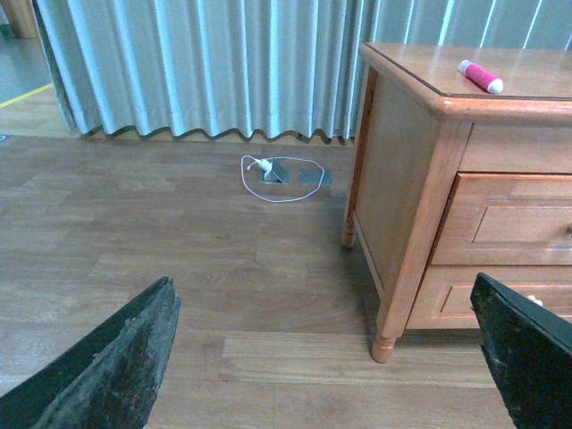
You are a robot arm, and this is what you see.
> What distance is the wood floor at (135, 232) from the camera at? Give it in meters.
It's roughly 1.028 meters from the lens.
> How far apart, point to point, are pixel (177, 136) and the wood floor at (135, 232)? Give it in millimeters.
I'd say 693 millimeters.
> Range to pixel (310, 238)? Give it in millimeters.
Somewhere near 1037 millimeters.
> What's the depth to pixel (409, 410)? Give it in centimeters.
61.7 centimeters, roughly.
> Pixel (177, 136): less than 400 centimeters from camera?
yes
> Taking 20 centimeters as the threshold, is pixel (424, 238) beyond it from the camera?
yes
